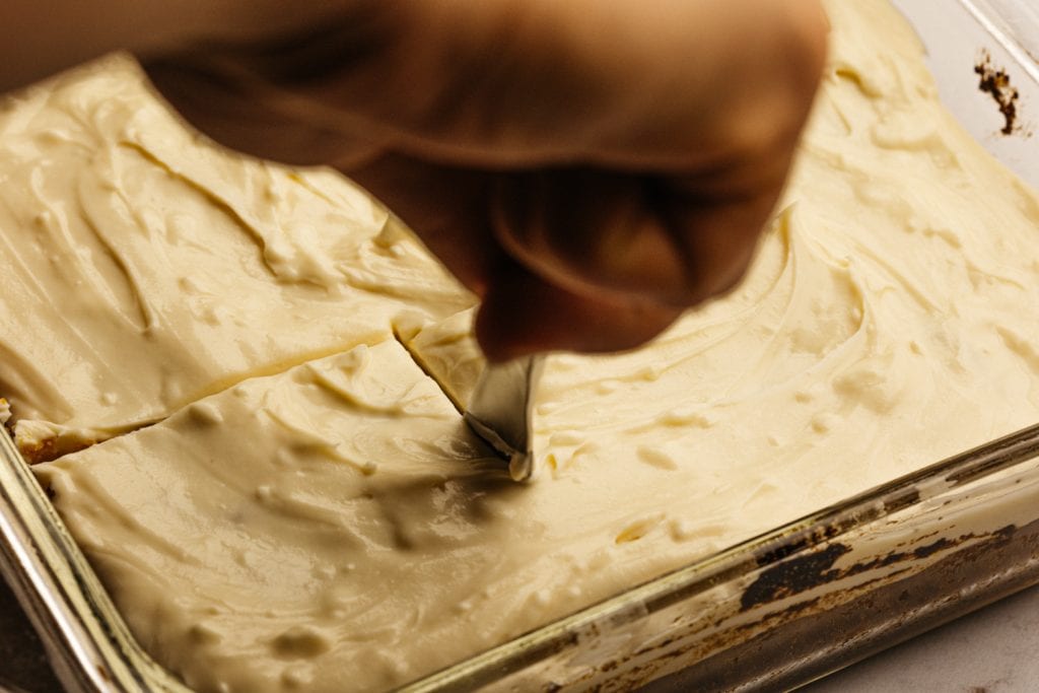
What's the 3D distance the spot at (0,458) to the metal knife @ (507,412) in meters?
0.135 metres
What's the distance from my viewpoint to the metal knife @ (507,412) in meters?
0.537 metres
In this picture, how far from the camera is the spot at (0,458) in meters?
0.507 metres
